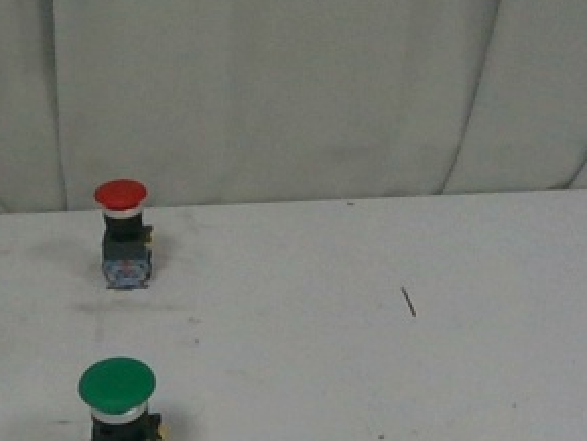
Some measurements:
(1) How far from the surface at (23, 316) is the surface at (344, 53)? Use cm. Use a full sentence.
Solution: The surface at (344, 53) and the surface at (23, 316) sit about 31.5 centimetres from each other.
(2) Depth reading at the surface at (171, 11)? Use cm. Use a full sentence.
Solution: The camera sees the surface at (171, 11) at a depth of 59.6 centimetres.
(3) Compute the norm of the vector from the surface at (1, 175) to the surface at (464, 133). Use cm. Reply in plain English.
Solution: Straight-line distance, the surface at (1, 175) to the surface at (464, 133): 39.4 centimetres.
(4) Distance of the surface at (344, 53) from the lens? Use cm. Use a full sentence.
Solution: Seen from the camera, the surface at (344, 53) lies at a depth of 64.3 centimetres.
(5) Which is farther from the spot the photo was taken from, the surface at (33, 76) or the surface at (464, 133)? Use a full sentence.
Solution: Comparing the surface at (33, 76) with the surface at (464, 133), the object at greater depth is the surface at (464, 133).
